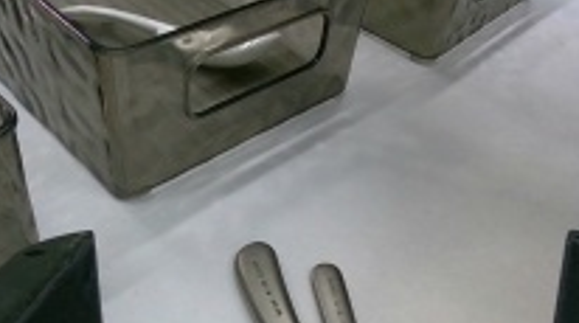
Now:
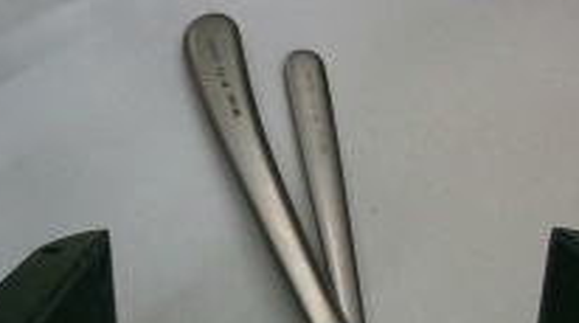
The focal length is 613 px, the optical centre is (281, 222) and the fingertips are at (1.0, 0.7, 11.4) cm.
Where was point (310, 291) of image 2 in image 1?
out of view
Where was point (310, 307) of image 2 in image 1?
out of view
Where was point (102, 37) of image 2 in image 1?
[175, 265]
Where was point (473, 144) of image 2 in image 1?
out of view
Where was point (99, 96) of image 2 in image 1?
[174, 308]
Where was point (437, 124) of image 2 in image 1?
[435, 311]
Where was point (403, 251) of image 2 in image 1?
out of view
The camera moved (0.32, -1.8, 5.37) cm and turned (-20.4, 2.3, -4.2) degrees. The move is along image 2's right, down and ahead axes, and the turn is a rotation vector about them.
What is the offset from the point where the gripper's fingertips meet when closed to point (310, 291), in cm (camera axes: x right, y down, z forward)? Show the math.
Match in image 1: out of view, so can't triangulate
Depth by eye: about 16.1 cm
Right of the camera = (x - centre x) * depth / focal length = (310 - 281) * 16.1 / 613 = 0.8 cm
Down from the camera = (y - centre y) * depth / focal length = (291 - 222) * 16.1 / 613 = 1.8 cm
Offset = (right, down, depth) - fingertips = (0.8, 1.8, 16.1) - (1.0, 0.7, 11.4) = (-0.2, 1.1, 4.7) cm
Would the fingertips close on that exact spot? no
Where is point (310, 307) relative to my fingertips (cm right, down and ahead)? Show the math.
Match in image 1: out of view, so can't triangulate
Depth by eye: about 16.0 cm
Right of the camera = (x - centre x) * depth / focal length = (310 - 281) * 16.0 / 613 = 0.8 cm
Down from the camera = (y - centre y) * depth / focal length = (307 - 222) * 16.0 / 613 = 2.2 cm
Offset = (right, down, depth) - fingertips = (0.8, 2.2, 16.0) - (1.0, 0.7, 11.4) = (-0.2, 1.5, 4.6) cm
Would the fingertips close on that exact spot? no
